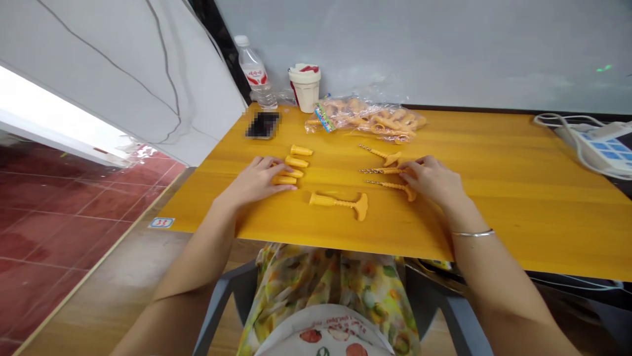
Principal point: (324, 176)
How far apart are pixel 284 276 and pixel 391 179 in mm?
434

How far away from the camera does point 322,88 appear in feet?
1.74

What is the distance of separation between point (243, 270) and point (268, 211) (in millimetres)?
321

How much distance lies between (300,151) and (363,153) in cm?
17.2

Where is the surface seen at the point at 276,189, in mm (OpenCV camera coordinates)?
(-94, 33, 303)

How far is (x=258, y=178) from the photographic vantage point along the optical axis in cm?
27.4

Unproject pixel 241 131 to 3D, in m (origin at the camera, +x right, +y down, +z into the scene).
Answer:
(-0.257, -0.182, 0.477)

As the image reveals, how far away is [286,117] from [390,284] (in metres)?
0.71

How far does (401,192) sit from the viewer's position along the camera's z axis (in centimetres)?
35.1

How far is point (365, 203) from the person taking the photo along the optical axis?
32.6cm

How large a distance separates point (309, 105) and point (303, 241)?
51.5 centimetres

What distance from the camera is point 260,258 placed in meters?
0.52

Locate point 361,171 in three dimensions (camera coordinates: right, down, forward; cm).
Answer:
(8.7, -1.6, 37.7)

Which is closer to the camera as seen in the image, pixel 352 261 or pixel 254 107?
pixel 352 261

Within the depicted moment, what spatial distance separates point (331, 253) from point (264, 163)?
0.41 metres

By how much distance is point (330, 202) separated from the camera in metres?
0.32

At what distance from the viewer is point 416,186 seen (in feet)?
0.99

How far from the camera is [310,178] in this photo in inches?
14.69

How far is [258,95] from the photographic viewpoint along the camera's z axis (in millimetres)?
509
